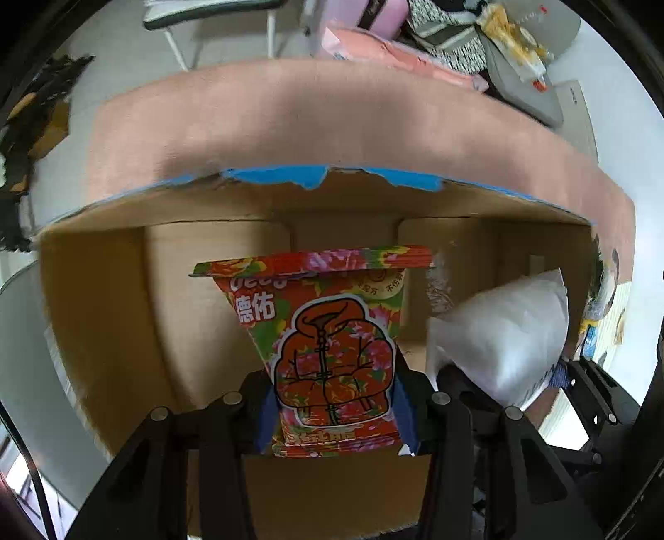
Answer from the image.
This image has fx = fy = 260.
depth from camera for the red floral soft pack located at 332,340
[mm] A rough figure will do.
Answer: About 92 millimeters
